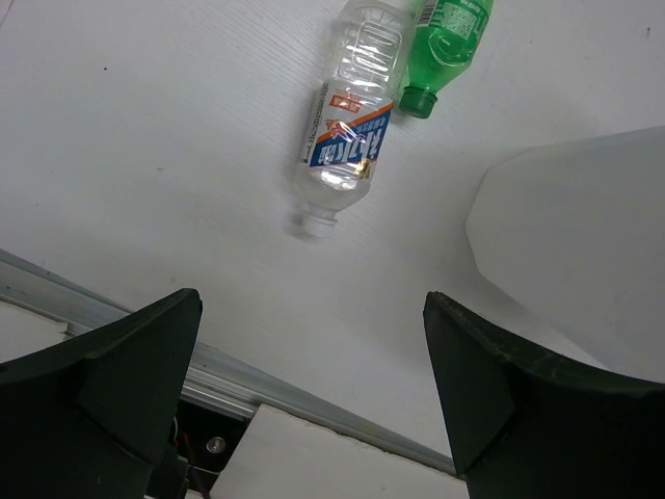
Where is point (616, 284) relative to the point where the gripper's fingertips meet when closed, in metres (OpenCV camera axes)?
(0.181, 0.002, 0.094)

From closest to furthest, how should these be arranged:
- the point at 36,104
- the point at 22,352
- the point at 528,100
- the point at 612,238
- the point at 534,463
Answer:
1. the point at 534,463
2. the point at 612,238
3. the point at 36,104
4. the point at 22,352
5. the point at 528,100

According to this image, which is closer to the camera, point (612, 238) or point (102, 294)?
point (612, 238)

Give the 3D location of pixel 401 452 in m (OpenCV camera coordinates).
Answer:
(0.094, 0.244, 0.497)

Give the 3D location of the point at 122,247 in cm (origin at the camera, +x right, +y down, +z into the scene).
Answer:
(-18.9, -0.5, 38.0)

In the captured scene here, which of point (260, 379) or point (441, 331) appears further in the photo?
point (260, 379)

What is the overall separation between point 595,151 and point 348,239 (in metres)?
0.22

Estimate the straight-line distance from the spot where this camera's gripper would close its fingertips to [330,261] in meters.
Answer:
0.27

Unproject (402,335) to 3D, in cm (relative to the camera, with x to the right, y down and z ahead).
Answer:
(8.7, 9.2, 45.8)

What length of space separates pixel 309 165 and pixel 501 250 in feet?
0.63

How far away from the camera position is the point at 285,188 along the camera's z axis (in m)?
0.40

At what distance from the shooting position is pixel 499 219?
1.238 ft

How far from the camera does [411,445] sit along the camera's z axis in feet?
1.63

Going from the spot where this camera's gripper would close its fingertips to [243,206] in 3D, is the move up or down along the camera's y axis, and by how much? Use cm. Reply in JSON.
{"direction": "up", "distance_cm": 6.2}

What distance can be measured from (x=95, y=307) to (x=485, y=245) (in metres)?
0.39

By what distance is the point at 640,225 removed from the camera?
229 mm

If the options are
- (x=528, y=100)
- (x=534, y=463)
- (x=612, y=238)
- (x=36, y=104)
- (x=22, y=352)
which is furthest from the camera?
(x=528, y=100)

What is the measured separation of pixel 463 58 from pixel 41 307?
1.468 feet

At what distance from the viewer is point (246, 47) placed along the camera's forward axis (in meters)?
0.36

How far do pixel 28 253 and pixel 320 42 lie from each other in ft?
1.07

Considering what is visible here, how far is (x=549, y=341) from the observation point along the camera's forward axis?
1.639 feet

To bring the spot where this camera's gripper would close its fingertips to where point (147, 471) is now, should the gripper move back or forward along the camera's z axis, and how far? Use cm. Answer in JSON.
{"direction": "back", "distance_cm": 4.1}

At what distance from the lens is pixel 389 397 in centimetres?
47.3

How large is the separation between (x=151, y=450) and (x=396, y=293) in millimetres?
356

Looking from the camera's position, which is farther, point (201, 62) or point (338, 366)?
point (338, 366)

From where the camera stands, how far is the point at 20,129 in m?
0.34

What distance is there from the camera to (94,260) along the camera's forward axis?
0.38 m
